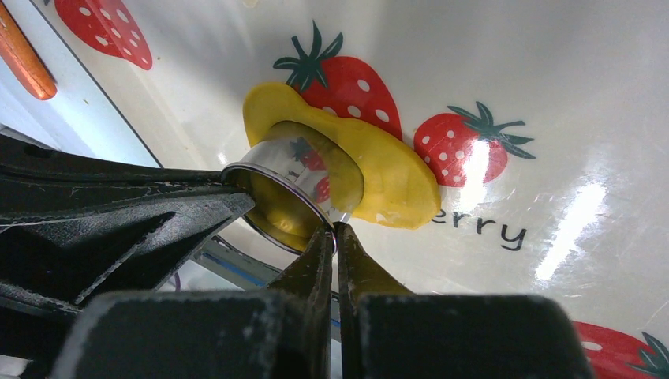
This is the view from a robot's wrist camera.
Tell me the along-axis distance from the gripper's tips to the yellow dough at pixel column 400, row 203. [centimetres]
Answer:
About 0.8 cm.
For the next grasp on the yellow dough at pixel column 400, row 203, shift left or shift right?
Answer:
Right.
